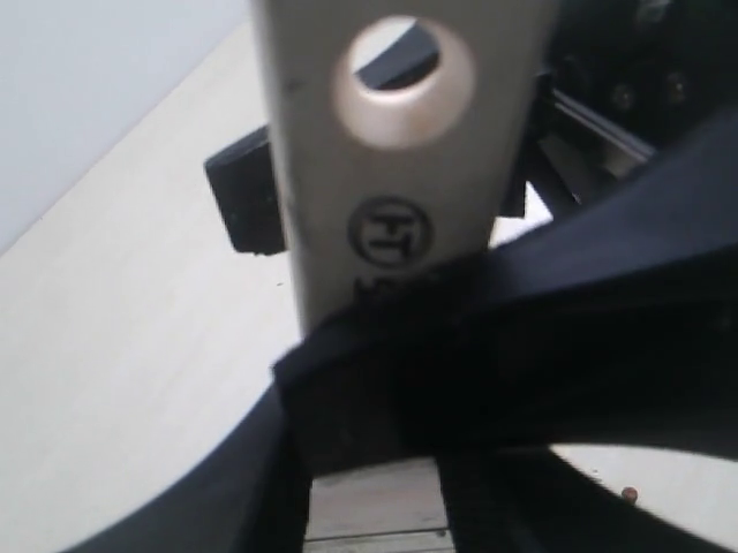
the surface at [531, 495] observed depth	0.07m.
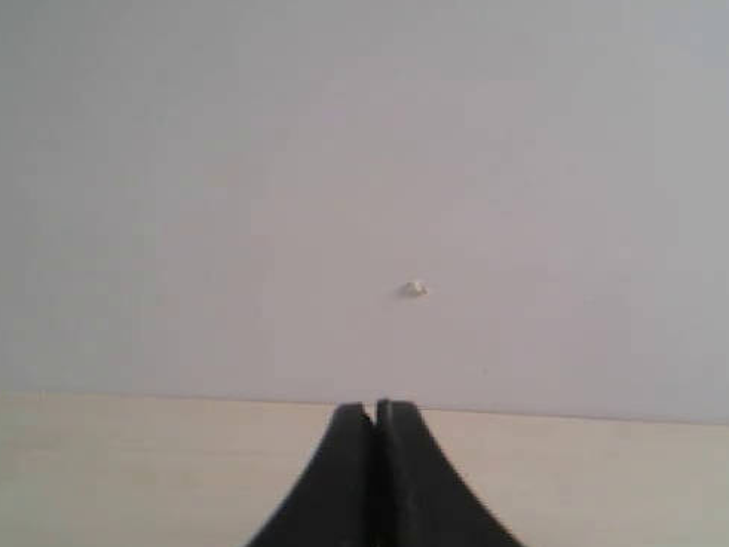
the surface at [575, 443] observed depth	0.70m.
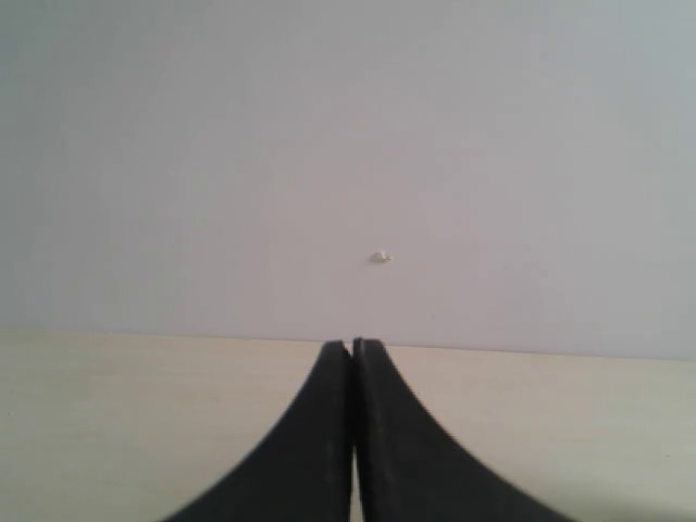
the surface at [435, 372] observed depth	0.67m.
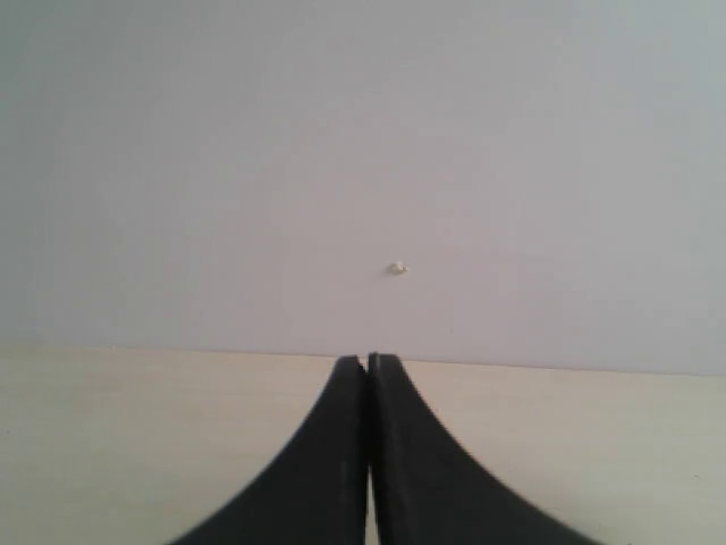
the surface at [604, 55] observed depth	0.62m.
